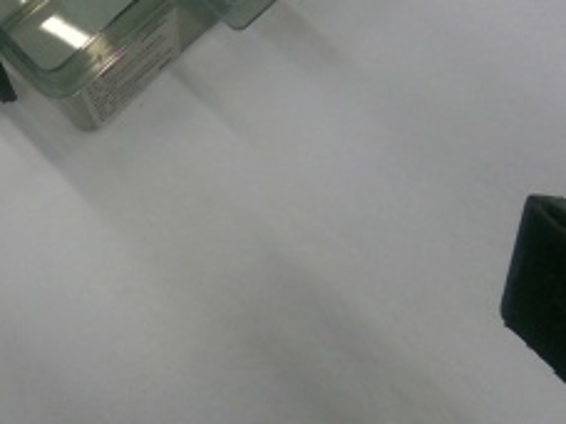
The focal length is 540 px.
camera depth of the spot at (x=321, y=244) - 158 millimetres
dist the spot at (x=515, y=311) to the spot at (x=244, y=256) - 79 millimetres
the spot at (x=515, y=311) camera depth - 91 millimetres
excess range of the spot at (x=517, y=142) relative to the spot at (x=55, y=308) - 29 millimetres
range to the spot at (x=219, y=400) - 144 millimetres
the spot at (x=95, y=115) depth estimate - 149 millimetres
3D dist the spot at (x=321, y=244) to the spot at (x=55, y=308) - 78 millimetres
